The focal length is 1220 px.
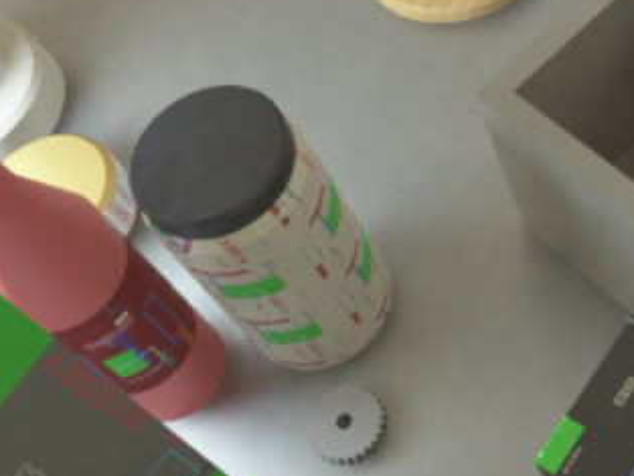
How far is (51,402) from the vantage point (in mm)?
402

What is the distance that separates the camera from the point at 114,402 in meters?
0.43

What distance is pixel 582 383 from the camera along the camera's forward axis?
0.59m

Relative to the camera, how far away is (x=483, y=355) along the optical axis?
2.015 ft

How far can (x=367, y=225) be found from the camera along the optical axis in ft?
2.22
